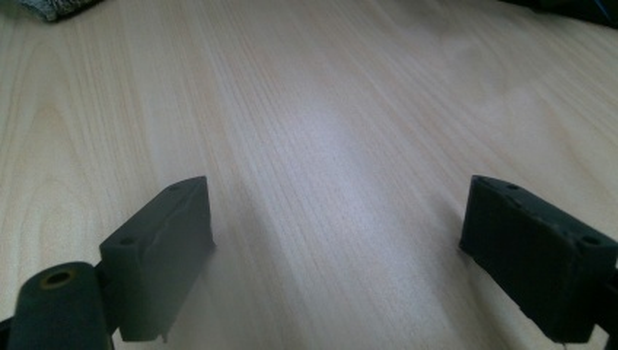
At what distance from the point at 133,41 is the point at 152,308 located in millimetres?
136

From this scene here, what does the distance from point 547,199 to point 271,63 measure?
0.391ft

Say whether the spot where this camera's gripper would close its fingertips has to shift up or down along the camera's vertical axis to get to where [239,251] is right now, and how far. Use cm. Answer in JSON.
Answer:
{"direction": "down", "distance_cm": 1.8}

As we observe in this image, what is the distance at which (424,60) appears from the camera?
0.14 meters

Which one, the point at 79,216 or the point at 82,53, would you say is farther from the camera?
the point at 82,53

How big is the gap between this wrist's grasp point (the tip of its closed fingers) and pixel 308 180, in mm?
10

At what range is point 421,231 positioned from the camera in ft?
0.34

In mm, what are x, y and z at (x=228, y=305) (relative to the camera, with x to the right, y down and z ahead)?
(-24, 38, 93)

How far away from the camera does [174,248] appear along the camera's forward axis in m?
0.07

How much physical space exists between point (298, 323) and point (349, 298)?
16mm

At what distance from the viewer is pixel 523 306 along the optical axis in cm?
6.9

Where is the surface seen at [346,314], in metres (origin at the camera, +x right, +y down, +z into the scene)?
(0.011, 0.040, 0.091)

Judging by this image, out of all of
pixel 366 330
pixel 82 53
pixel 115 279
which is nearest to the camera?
pixel 115 279

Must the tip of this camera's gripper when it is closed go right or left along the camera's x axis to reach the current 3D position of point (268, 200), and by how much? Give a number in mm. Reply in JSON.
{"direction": "left", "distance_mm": 22}

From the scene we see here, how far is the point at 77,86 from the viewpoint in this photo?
136 millimetres

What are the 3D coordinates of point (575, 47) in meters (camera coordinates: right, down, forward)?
(0.122, -0.058, 0.144)

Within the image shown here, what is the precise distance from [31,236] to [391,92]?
5.53 inches

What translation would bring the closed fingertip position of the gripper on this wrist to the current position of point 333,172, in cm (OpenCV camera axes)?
(0.0, -0.7, 0.2)

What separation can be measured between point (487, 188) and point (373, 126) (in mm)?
54

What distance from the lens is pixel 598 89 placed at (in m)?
0.13

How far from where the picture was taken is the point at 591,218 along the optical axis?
0.10 m

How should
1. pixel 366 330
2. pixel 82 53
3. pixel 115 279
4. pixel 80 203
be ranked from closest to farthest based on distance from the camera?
pixel 115 279, pixel 366 330, pixel 80 203, pixel 82 53

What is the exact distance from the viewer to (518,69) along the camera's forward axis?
0.452 ft

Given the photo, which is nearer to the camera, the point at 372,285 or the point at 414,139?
the point at 372,285

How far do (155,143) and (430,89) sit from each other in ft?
0.37

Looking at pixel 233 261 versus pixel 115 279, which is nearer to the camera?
pixel 115 279

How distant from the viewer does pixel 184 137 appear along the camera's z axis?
12.3cm
